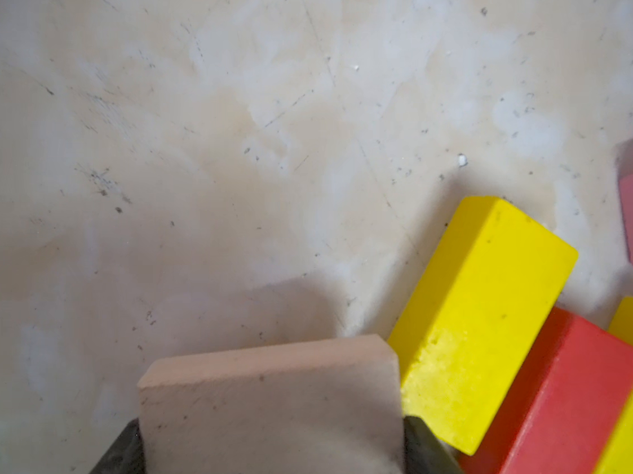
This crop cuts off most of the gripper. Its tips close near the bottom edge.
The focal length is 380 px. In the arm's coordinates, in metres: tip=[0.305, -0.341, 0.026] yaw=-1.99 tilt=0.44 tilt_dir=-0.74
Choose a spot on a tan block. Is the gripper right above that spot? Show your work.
Tan block: pixel (271, 401)
Going straight down, the gripper lands at: (267, 442)
Gap right in the image ≈ -0.001 m
Gap up in the image ≈ 0.017 m
Image right, in the arm's axes = (cos(yaw), sin(yaw)) = (cos(-1.99), sin(-1.99)) = (-0.407, -0.913)
Image up, in the arm's axes = (-sin(yaw), cos(yaw)) = (0.913, -0.407)
Move = gap right × image right + gap up × image up = -0.001 × (-0.407, -0.913) + 0.017 × (0.913, -0.407) = (0.016, -0.006) m
Goal = tip + move = (0.305, -0.341) + (0.016, -0.006) = (0.321, -0.347) m
Length of the move = √(0.016² + (-0.006)²) = 0.017 m
Lined up (within 0.02 m)? 0.017 < 0.02, so yes
